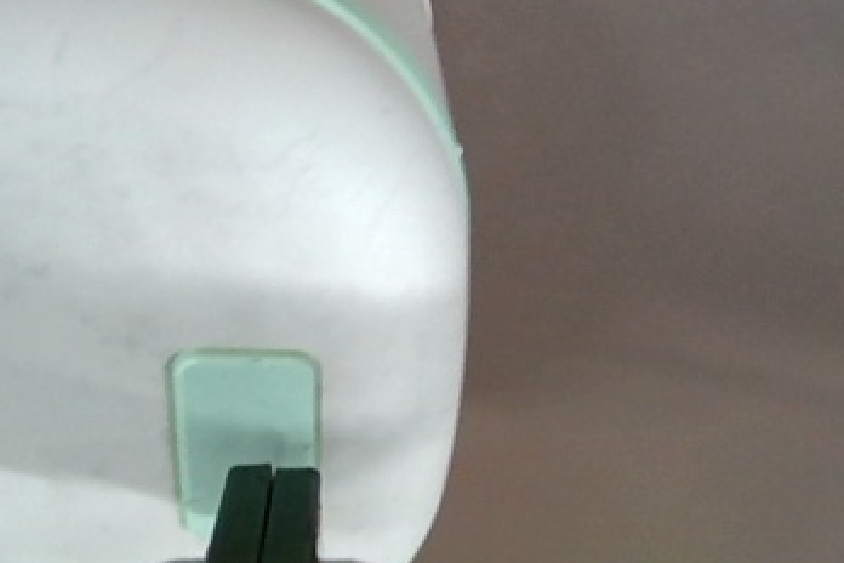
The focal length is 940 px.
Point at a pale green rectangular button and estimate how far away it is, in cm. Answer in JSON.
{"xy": [246, 406], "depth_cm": 16.3}
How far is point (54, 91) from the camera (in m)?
0.146
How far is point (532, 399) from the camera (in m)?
0.391
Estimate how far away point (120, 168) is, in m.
0.148
